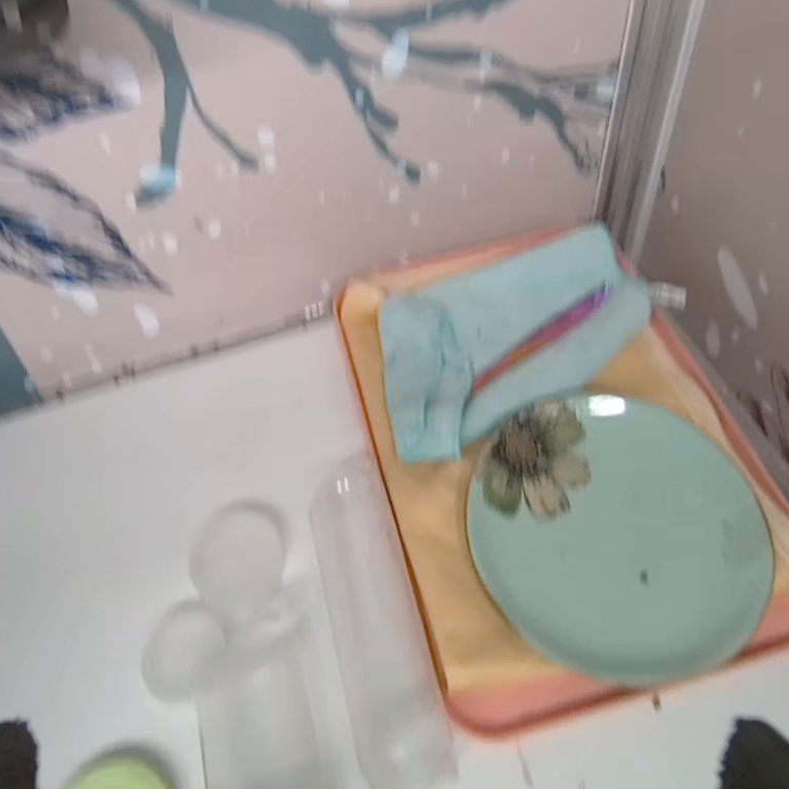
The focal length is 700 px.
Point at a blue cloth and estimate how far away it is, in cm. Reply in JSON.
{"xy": [448, 329], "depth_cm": 58.7}
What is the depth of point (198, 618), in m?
0.481
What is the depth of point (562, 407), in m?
0.531
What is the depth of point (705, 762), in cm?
40.4
